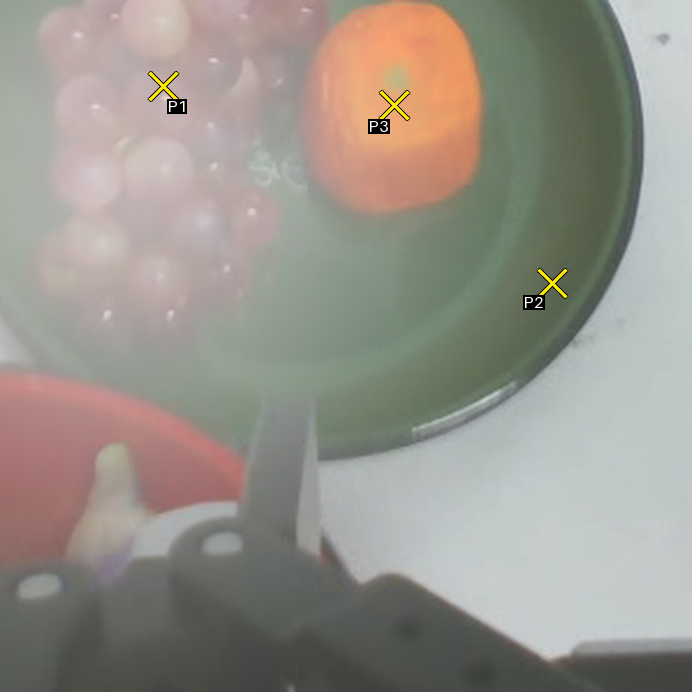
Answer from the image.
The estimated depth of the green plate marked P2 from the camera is four hundred forty-seven millimetres.
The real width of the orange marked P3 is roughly fifty-six millimetres.
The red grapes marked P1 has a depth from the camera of four hundred six millimetres.
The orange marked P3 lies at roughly four hundred twenty-eight millimetres from the camera.
